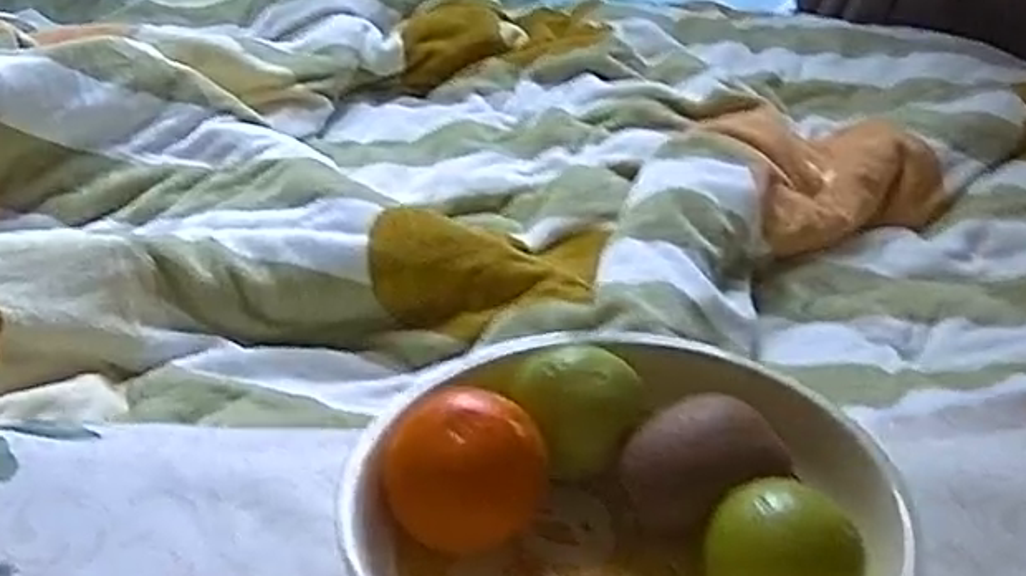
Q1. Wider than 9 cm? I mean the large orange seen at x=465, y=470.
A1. nope

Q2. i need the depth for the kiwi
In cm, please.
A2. roughly 41.9 cm

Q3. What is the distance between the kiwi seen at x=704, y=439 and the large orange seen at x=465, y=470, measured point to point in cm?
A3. roughly 8.3 cm

